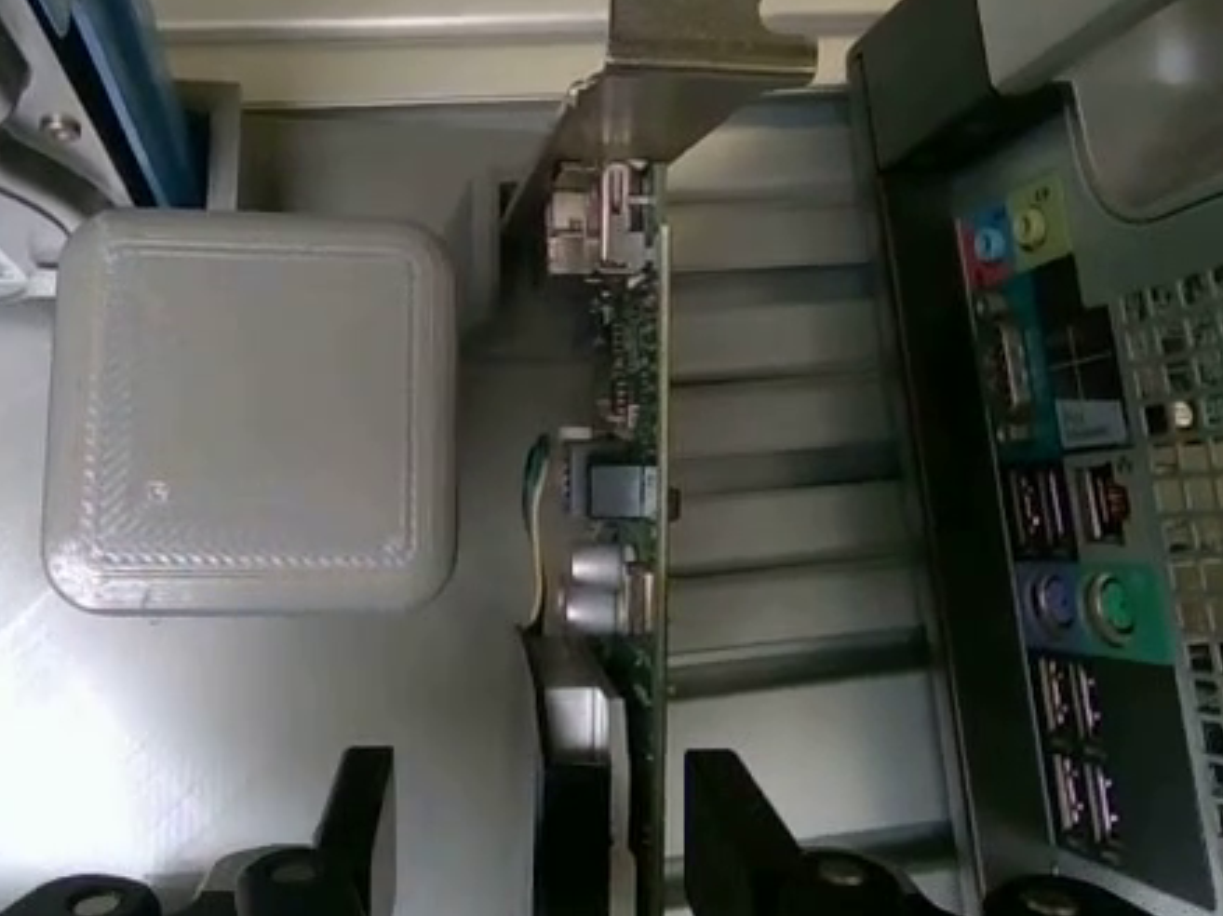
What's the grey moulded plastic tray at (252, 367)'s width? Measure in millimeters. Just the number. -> 27
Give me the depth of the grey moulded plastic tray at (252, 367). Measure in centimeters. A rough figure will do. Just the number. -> 7
